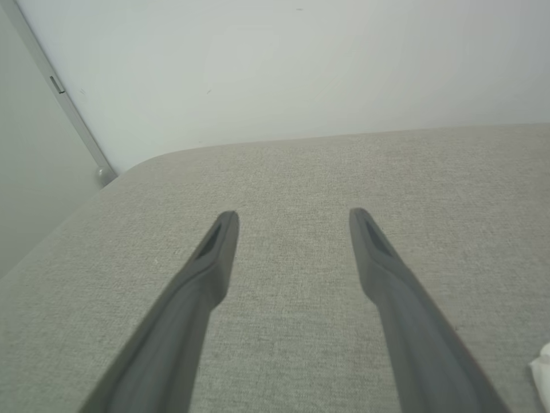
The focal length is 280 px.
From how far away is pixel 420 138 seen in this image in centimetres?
35.2

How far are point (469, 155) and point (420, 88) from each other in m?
0.28

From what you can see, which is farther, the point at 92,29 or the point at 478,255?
the point at 92,29

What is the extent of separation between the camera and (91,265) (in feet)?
0.90

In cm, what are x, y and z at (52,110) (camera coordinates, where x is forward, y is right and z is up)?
(63.8, -48.1, 20.8)

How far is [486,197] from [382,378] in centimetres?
18.1

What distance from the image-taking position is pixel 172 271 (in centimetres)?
24.1

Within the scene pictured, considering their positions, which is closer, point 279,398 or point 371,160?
point 279,398

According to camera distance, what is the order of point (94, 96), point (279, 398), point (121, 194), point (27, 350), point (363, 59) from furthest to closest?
point (94, 96)
point (363, 59)
point (121, 194)
point (27, 350)
point (279, 398)

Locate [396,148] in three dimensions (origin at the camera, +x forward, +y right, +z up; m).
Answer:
(0.338, 0.153, 0.074)

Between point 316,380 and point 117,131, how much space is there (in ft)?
2.44

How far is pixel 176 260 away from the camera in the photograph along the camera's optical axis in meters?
0.25

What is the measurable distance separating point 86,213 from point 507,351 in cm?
43.5

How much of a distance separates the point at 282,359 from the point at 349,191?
166 millimetres

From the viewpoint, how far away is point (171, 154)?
493 millimetres

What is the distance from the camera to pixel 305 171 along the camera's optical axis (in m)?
0.32

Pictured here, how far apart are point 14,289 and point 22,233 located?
1.270 ft

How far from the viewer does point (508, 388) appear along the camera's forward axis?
4.93 inches

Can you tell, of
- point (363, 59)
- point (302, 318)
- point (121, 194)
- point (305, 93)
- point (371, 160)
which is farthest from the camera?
point (305, 93)

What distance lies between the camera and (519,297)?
6.07 inches

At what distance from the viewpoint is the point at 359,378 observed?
0.482ft

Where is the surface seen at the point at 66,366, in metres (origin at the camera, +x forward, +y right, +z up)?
(0.197, -0.137, -0.106)

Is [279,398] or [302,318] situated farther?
[302,318]
